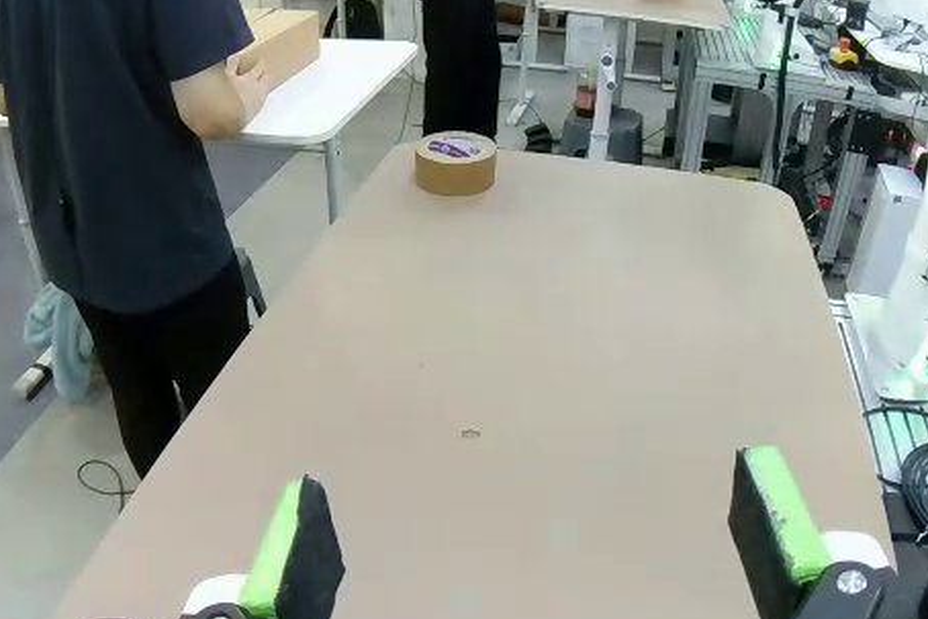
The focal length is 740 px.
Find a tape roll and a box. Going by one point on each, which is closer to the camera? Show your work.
Tape roll: pixel (456, 162), depth ≈ 94.9 cm
Box: pixel (281, 43), depth ≈ 134.0 cm
Depths: 94.9 < 134.0
Answer: tape roll
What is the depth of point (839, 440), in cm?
60.0
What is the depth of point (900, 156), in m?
2.319
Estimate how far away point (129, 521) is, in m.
0.501
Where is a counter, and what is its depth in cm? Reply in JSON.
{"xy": [546, 383], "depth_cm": 66.3}
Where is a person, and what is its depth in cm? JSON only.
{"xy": [113, 74], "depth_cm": 81.5}
